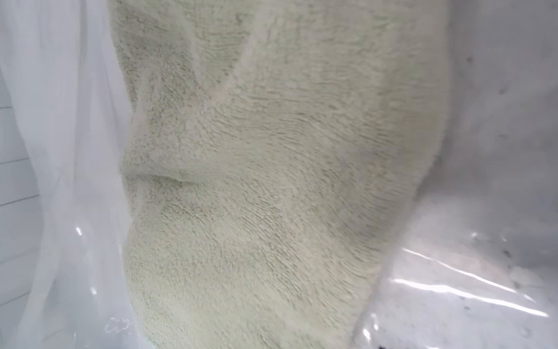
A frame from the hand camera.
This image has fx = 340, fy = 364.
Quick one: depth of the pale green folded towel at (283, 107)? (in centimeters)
About 12.3 cm.
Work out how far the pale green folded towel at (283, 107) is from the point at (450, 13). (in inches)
About 2.3 in.
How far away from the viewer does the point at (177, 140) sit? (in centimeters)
About 16.8 cm.
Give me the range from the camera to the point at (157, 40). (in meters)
About 0.160 m.
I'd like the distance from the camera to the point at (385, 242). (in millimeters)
About 123 mm.
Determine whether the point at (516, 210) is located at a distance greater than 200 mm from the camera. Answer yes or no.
No.
